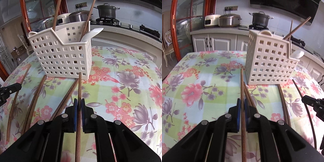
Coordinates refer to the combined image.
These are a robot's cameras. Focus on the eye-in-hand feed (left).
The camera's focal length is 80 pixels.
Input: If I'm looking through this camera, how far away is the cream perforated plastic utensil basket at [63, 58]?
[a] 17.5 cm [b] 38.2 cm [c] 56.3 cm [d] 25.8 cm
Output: a
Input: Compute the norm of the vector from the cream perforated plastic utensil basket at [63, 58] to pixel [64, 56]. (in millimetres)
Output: 7 mm
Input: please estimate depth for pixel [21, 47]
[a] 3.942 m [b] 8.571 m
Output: a
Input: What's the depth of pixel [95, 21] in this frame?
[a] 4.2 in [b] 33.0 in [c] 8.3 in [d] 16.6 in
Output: b
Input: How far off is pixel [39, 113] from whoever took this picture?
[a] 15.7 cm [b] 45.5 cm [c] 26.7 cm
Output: a
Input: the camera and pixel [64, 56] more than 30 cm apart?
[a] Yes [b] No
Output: b
